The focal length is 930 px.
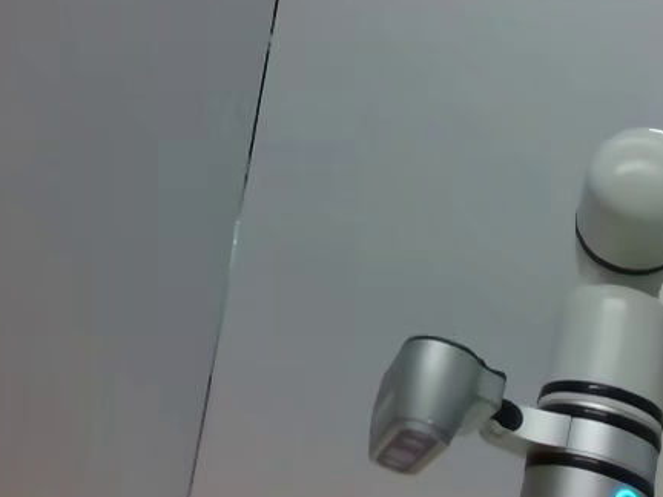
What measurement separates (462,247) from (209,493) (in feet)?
1.077

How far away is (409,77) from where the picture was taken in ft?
2.888

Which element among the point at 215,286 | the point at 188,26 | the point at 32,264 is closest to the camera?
the point at 32,264

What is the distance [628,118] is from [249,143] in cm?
35.5

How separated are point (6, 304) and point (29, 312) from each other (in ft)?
0.080

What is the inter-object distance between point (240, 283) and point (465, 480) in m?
0.277

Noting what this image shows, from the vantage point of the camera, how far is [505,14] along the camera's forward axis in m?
0.863

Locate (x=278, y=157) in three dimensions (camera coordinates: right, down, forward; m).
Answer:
(-0.052, -0.089, 0.906)

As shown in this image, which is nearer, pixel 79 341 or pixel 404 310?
pixel 79 341

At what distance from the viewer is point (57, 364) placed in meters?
0.678

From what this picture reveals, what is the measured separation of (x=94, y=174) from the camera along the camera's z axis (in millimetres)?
689

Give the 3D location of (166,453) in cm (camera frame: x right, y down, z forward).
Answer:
(-14.6, 18.1, 84.0)

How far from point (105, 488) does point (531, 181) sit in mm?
446

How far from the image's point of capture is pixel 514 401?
82.2 centimetres

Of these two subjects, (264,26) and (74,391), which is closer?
(74,391)

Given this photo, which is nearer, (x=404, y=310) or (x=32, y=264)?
(x=32, y=264)

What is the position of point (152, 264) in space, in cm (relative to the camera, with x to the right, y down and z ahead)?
(-14.8, 1.3, 77.6)

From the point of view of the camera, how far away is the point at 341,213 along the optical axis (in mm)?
883

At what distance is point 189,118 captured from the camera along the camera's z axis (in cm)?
80.1

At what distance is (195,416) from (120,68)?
0.348 meters

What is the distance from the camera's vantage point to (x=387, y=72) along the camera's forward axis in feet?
2.909

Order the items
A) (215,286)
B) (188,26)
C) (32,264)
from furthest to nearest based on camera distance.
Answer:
1. (215,286)
2. (188,26)
3. (32,264)

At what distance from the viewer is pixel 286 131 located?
907mm
